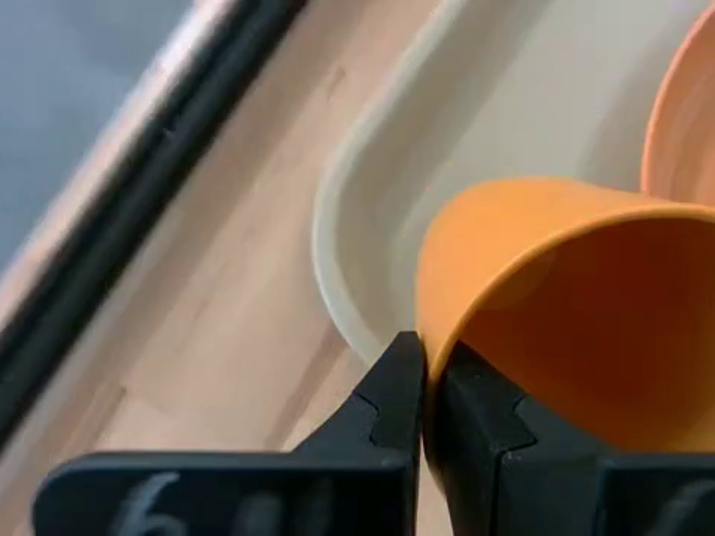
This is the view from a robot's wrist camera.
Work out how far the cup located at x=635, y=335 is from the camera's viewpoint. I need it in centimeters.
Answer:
12.8
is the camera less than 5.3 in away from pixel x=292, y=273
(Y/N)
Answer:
N
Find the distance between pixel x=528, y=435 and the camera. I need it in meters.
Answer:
0.060
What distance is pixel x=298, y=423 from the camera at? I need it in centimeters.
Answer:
19.1
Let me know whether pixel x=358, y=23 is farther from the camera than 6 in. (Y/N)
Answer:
Y
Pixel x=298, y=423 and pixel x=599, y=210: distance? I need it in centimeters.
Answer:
14.8
